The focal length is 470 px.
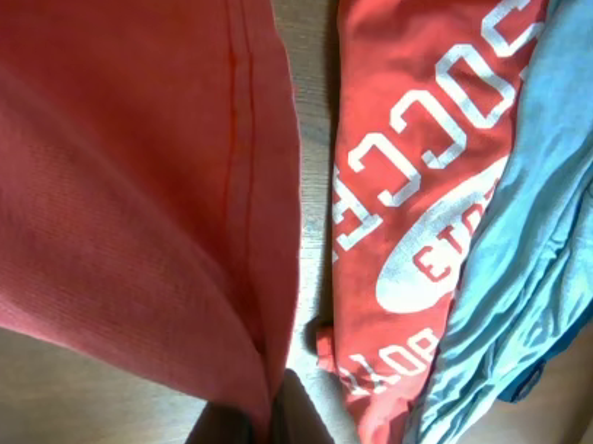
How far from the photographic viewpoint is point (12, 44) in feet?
0.565

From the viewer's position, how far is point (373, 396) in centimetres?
36.1

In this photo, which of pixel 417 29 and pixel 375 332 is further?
pixel 375 332

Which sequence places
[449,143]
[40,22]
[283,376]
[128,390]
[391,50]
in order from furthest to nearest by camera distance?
[128,390] → [449,143] → [391,50] → [40,22] → [283,376]

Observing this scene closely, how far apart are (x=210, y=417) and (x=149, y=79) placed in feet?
0.479

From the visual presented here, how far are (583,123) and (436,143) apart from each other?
0.086 metres

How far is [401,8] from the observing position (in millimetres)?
270

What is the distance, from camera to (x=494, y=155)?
293 mm

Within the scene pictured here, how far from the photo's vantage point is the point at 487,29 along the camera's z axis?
10.74 inches

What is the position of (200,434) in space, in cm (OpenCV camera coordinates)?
(-1.3, 3.0, 6.5)

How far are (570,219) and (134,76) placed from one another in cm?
28.8

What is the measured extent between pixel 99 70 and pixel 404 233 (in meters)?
0.210

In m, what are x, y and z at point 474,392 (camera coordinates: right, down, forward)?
(0.134, 0.130, 0.371)

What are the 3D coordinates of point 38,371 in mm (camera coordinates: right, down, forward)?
(-167, 98, 292)

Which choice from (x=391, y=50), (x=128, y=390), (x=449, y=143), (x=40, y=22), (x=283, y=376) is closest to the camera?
(x=283, y=376)

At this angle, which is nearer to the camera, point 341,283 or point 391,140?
point 391,140

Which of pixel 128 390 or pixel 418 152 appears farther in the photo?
pixel 128 390

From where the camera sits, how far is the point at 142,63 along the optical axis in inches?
7.07

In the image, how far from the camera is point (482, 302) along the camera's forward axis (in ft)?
1.138

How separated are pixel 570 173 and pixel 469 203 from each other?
2.61 inches

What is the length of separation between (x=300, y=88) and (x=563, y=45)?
0.145 metres

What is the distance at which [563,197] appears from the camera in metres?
0.314

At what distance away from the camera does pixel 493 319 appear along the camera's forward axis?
13.98 inches
